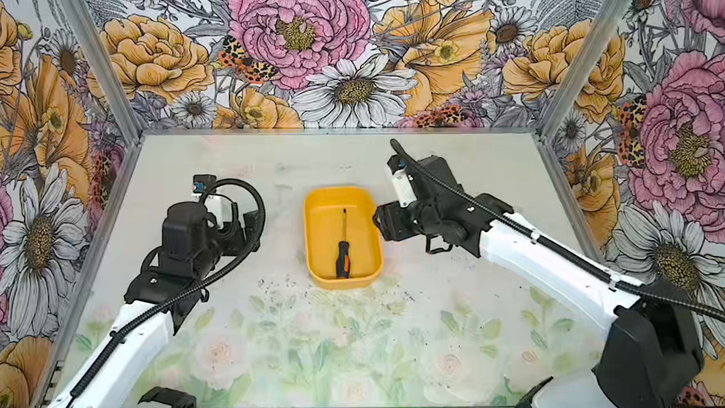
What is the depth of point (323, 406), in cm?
79.3
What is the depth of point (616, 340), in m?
0.435
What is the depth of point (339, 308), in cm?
90.9
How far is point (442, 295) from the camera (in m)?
0.930
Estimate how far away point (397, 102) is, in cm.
121.4
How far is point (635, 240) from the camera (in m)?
0.939
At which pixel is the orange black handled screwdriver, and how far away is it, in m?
(344, 263), 0.940 m
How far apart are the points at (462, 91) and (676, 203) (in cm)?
53.6
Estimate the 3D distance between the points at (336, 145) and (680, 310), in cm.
87.1
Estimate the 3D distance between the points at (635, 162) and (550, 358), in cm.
45.5
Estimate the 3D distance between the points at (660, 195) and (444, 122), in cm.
55.3
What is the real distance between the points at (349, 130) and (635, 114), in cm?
69.0
